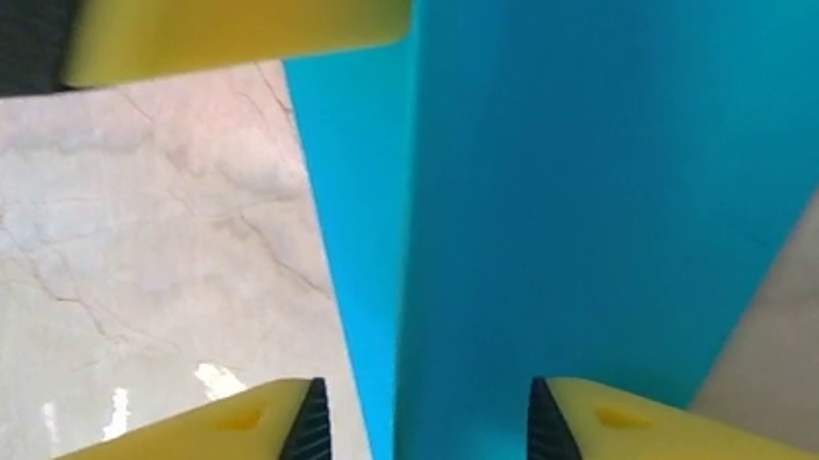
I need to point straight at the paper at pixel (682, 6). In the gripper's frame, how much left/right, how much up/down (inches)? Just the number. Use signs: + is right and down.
1.2, -1.8

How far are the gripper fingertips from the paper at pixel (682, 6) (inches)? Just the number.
2.3

